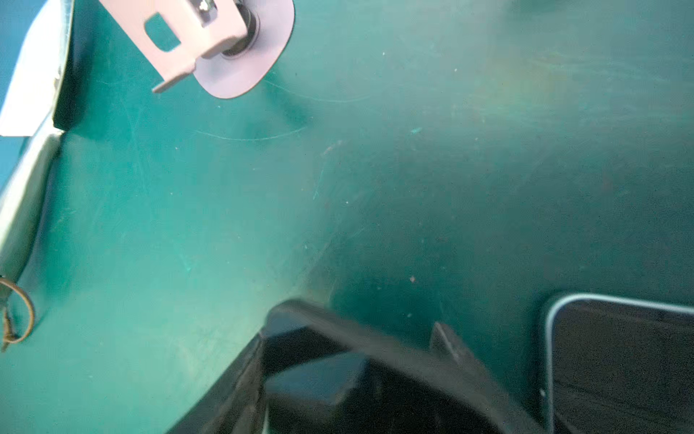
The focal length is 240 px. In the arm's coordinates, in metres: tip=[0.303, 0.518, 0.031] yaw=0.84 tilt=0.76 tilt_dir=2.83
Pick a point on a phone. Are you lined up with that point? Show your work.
Phone: pixel (618, 345)
Going straight down, the gripper lands at: (356, 329)
Error right in the image ~ 0.087 m
Error up in the image ~ 0.003 m
Image right, in the arm's axes = (cos(yaw), sin(yaw)) = (cos(0.84), sin(0.84)) = (0.667, 0.745)
Image up, in the arm's axes = (-sin(yaw), cos(yaw)) = (-0.745, 0.667)
Move = error right * image right + error up * image up = 0.087 * (0.667, 0.745) + 0.003 * (-0.745, 0.667) = (0.056, 0.067) m
New position = tip + move = (0.303, 0.518) + (0.056, 0.067) = (0.359, 0.585) m
Distance to move = sqrt(0.056**2 + 0.067**2) = 0.087 m
Lined up (within 0.02 m)? 0.087 >= 0.02, so no
